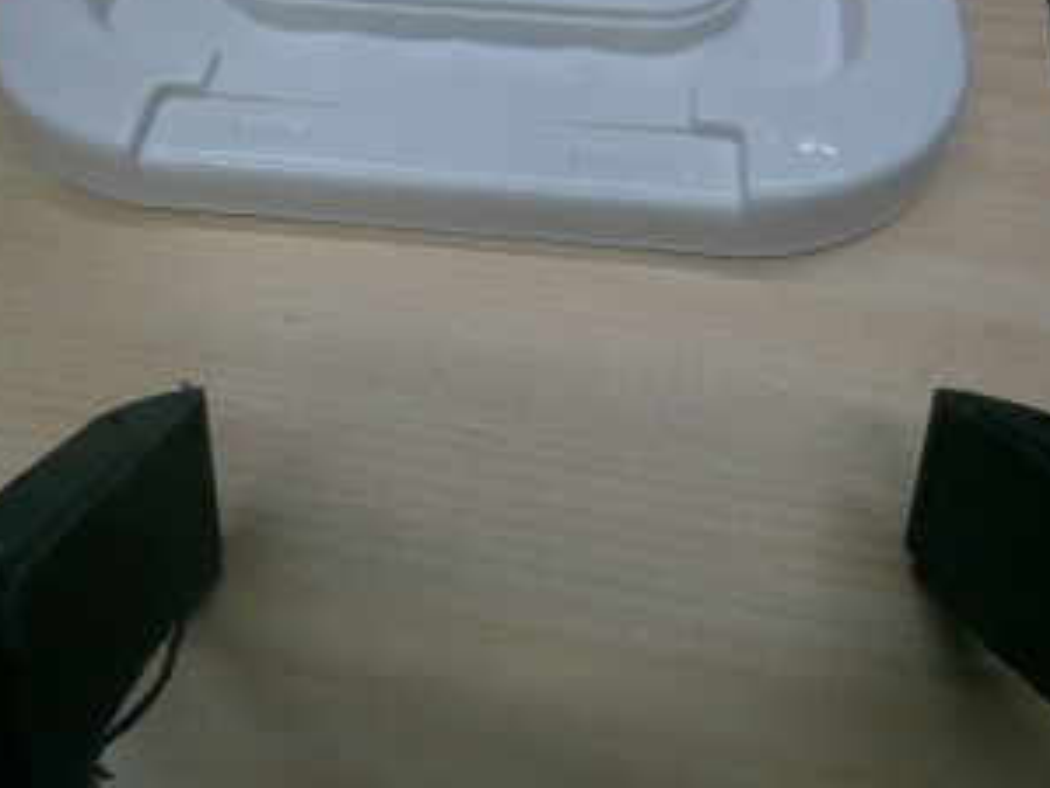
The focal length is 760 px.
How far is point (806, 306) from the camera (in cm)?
11.7
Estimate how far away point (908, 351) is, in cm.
11.3
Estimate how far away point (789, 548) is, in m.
0.100
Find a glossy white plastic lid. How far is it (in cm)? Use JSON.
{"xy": [649, 96], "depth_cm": 12.4}
